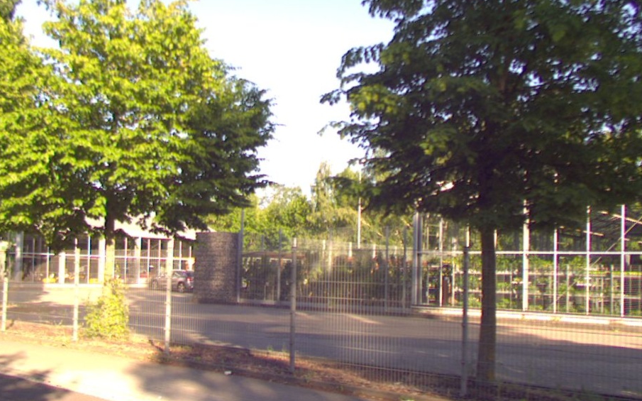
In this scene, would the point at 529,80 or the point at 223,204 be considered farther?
the point at 223,204

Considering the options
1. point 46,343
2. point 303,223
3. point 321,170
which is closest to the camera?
point 321,170

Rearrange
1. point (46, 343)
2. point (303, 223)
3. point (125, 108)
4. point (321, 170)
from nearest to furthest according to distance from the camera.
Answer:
point (321, 170)
point (46, 343)
point (125, 108)
point (303, 223)

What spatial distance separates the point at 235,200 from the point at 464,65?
227 inches

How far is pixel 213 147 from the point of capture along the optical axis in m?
11.8

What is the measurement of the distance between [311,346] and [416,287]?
1279 cm

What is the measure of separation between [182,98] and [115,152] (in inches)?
57.6

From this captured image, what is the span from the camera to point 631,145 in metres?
8.04

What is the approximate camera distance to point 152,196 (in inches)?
545

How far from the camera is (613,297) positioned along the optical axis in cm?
2138

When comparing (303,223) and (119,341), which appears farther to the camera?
(303,223)

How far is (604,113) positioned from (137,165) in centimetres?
669

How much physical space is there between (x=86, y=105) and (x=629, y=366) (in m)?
9.85

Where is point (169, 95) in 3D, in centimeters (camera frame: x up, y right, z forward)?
(162, -243, 1120)

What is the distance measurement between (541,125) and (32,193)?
8.13 metres

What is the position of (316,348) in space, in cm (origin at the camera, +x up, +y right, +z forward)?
(-249, -9, 1222)

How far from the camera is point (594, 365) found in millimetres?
11263

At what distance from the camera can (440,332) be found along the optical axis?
17233mm

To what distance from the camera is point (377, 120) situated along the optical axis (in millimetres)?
8607

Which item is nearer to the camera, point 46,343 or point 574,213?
point 574,213

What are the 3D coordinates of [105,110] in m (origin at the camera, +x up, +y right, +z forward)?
(1.61, -3.96, 12.78)

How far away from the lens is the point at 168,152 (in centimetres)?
1103

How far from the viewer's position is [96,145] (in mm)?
11968
